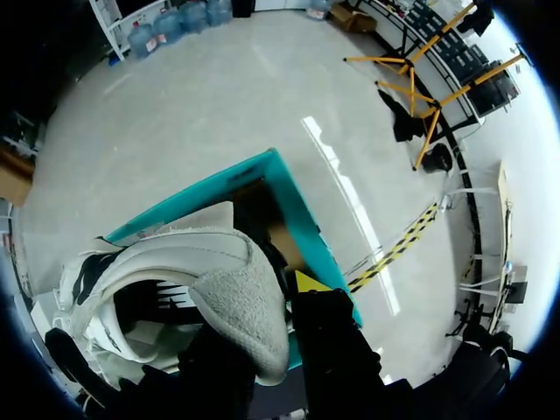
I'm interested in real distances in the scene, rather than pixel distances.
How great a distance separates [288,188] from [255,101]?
4.018 ft

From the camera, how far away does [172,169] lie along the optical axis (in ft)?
3.441

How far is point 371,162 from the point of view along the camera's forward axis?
4.284ft

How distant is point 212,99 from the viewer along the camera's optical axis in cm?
113.5

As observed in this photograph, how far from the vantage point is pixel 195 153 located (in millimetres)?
1085

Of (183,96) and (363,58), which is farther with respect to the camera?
(363,58)

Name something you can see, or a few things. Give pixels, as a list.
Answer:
- white shoe (218,279)

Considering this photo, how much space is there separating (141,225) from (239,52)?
175.7 cm

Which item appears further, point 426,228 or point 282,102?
point 426,228

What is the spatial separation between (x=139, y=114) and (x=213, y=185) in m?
1.508

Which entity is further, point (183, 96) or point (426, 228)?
point (426, 228)

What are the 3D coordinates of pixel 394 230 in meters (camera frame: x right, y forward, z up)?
(0.910, 1.296, -0.195)

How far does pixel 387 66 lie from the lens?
1.246 m

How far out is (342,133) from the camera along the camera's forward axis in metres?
1.282

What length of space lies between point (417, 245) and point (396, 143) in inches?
37.57

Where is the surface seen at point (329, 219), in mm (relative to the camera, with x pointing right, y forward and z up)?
(318, 1208, -84)

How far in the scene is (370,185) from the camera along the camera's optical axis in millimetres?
1285

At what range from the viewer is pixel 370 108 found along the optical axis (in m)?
1.363
